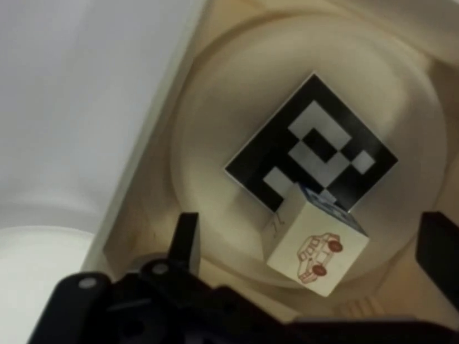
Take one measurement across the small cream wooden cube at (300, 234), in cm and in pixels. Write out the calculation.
Physical span ≈ 3.6 cm
Endpoints: (273, 218), (351, 265)
Span in pixels = sqrt((351 - 273)^2 + (265 - 218)^2) = 91 px
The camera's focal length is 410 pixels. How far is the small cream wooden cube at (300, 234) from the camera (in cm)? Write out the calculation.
Depth = focal length * physical span / span in pixels = 410 * 3.6 / 91 = 16.2 cm
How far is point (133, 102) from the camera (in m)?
0.168
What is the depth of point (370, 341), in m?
0.089
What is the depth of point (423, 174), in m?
0.181
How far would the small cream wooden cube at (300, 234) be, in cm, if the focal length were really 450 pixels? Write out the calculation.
Depth = focal length * physical span / span in pixels = 450 * 3.6 / 91 = 17.8 cm
